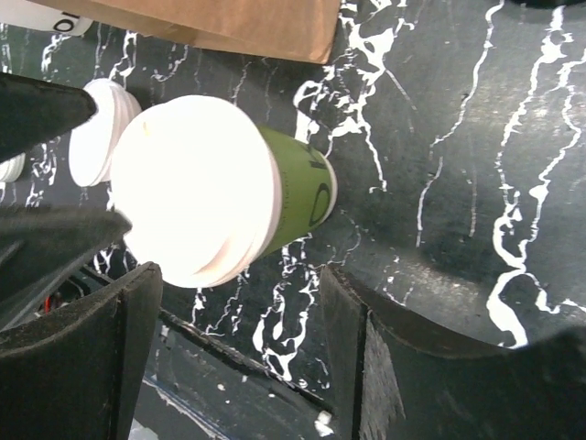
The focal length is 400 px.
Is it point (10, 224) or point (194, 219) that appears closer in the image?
point (10, 224)

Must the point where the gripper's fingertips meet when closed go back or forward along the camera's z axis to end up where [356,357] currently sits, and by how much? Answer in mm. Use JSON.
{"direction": "back", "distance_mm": 46}

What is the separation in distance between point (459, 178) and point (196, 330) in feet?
0.798

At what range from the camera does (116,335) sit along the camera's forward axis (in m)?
0.100

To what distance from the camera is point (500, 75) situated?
22.0 cm

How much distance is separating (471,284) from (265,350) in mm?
157

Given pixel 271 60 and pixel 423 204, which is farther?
pixel 271 60

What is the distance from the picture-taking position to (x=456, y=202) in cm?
23.6

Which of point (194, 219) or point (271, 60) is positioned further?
point (271, 60)

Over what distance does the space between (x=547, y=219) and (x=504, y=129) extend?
52 mm

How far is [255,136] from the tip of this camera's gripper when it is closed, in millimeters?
58

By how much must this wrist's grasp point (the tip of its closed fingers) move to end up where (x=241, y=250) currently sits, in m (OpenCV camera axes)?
(-0.002, -0.006, 0.021)

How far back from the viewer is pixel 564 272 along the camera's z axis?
215 millimetres

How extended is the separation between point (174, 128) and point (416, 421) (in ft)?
0.484

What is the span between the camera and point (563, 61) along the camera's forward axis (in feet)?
0.680

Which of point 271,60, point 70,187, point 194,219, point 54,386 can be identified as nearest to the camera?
point 54,386

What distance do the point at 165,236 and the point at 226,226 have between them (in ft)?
0.116

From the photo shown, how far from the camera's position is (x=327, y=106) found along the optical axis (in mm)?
266

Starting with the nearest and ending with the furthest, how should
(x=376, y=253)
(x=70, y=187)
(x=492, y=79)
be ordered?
1. (x=492, y=79)
2. (x=376, y=253)
3. (x=70, y=187)

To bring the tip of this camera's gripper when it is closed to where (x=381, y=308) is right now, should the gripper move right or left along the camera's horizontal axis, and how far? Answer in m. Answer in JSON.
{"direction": "right", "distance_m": 0.042}

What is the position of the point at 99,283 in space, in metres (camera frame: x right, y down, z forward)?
(-0.205, 0.067, 0.402)

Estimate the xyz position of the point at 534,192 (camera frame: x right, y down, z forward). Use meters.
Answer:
(0.126, -0.015, 0.218)

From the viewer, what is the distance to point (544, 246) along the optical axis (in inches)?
8.59

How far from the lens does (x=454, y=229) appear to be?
0.779 ft

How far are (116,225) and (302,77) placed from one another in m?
0.180

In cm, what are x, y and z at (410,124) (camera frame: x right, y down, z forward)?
(6.9, -5.7, 24.3)

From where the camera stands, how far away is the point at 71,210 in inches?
5.09
